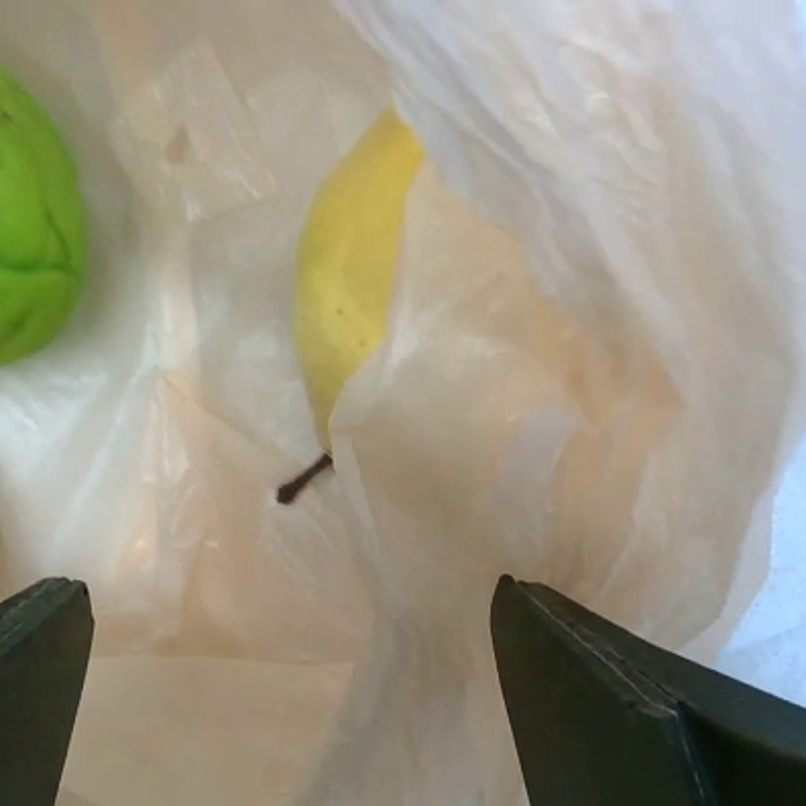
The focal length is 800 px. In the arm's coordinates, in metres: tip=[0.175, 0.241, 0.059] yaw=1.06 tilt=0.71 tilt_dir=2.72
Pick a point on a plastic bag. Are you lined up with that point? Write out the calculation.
Plastic bag: pixel (577, 416)
Spot straight below the gripper: (293, 526)
Error right in the picture: about 0.064 m
Error up in the picture: about 0.030 m
Picture right, in the arm's axes = (cos(yaw), sin(yaw)) = (cos(1.06), sin(1.06)) = (0.489, 0.872)
Picture up, in the arm's axes = (-sin(yaw), cos(yaw)) = (-0.872, 0.489)
Move = error right * picture right + error up * picture up = 0.064 * (0.489, 0.872) + 0.030 * (-0.872, 0.489) = (0.005, 0.070) m
Goal = tip + move = (0.175, 0.241) + (0.005, 0.070) = (0.180, 0.311) m
Distance to move = sqrt(0.005^2 + 0.070^2) = 0.070 m
Lined up (within 0.02 m)? 0.070 >= 0.02, so no
